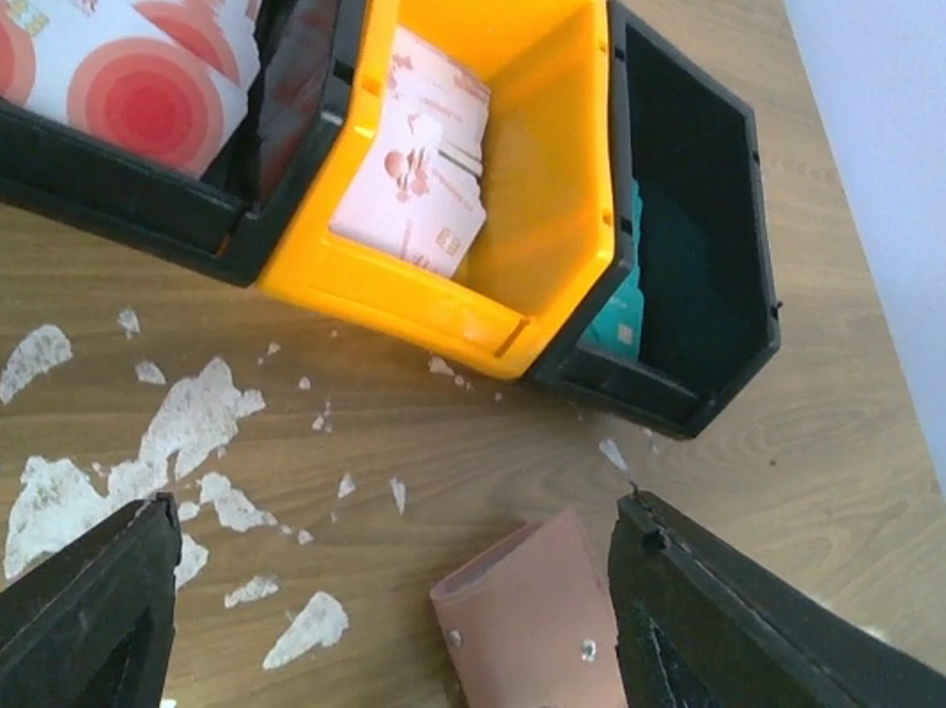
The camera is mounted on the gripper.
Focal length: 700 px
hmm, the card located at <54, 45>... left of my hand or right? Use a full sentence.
Horizontally, the card located at <54, 45> is offset from the gripper to the left.
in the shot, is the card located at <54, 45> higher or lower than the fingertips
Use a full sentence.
In the shot, the card located at <54, 45> appears higher than the fingertips.
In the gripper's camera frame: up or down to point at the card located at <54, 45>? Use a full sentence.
For pointing at the card located at <54, 45>, the required shift in the wrist image is up.
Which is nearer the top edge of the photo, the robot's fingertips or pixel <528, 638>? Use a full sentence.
The robot's fingertips are nearer the top of the photo than pixel <528, 638>.
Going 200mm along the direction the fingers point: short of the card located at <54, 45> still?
no
